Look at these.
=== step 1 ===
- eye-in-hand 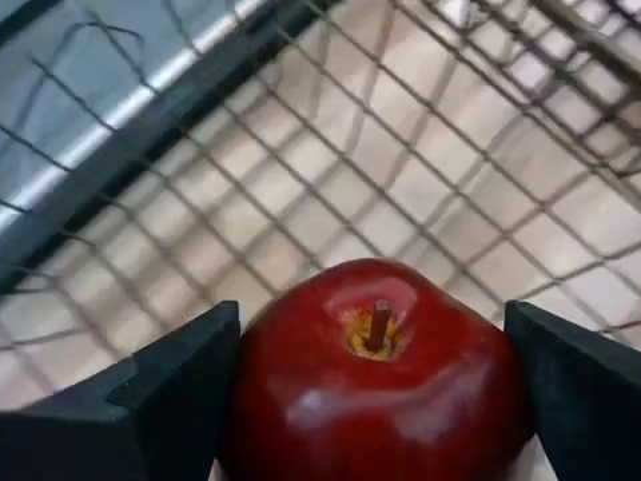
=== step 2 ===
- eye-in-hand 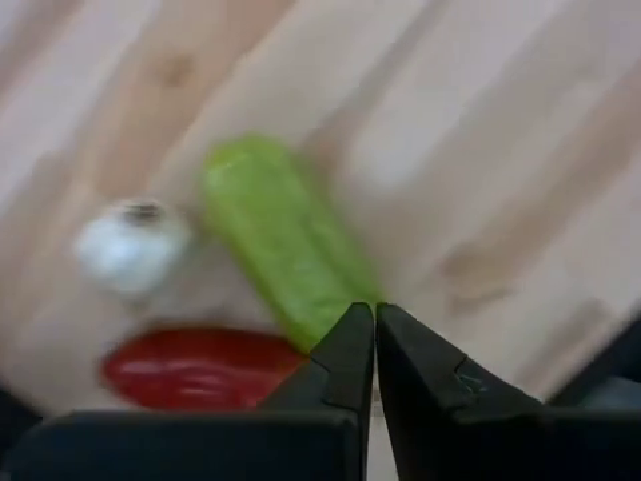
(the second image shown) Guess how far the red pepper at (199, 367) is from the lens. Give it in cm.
around 19.8 centimeters
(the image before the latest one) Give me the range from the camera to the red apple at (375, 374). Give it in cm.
around 8.2 centimeters
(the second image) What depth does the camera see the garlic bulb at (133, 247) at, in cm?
around 17.1 centimeters
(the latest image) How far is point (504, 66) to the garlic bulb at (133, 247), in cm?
around 18.0 centimeters
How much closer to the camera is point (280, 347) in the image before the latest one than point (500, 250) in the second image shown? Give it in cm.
12.2 centimeters
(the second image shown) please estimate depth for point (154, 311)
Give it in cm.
around 22.0 centimeters
